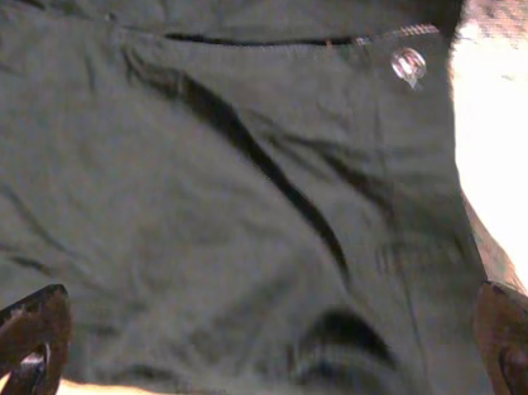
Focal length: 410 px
### How far must I push the gripper forward so the fingertips line up with the black garment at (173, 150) (centimetres)?
19.1 centimetres

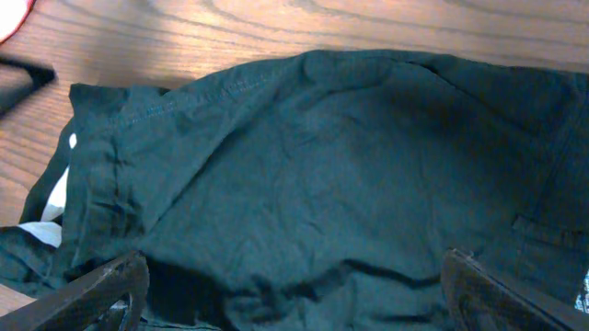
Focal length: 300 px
### How far must I push the gripper forward so the fingertips line up with the garment at (293, 177) (centimetres)?
16.4 centimetres

